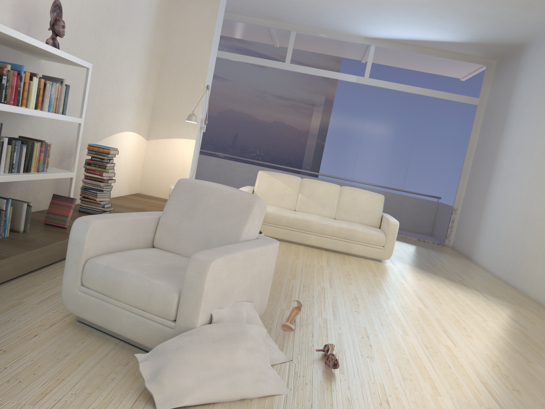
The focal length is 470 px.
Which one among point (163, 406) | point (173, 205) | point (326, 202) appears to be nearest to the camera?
point (163, 406)

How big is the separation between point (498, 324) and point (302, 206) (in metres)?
3.12

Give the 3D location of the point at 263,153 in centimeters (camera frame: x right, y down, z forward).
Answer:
(-30, -163, 1510)

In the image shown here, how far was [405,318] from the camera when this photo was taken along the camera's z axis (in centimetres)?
390

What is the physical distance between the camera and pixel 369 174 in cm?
919

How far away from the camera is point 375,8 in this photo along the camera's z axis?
7221mm

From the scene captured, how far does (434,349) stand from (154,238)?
2.06 m

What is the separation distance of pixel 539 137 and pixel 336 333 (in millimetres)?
4838

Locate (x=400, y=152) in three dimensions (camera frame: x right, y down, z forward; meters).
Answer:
(2.47, -1.01, 9.09)

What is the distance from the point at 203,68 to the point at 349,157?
12.0ft

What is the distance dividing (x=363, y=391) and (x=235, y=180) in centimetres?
833

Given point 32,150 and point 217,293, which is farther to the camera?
point 32,150

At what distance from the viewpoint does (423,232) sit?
9.19 meters

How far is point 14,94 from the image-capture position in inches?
125

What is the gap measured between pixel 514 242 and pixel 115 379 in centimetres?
596

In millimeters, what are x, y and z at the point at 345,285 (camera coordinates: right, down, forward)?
(708, 786, 4599)

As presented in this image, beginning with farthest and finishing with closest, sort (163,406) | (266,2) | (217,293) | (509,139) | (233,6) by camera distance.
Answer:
1. (233,6)
2. (266,2)
3. (509,139)
4. (217,293)
5. (163,406)

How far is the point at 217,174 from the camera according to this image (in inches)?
416

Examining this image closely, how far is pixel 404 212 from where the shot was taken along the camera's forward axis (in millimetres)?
9192

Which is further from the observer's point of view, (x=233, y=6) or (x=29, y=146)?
(x=233, y=6)

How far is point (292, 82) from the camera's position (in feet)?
49.8

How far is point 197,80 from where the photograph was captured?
265 inches

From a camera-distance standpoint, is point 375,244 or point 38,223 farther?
point 375,244
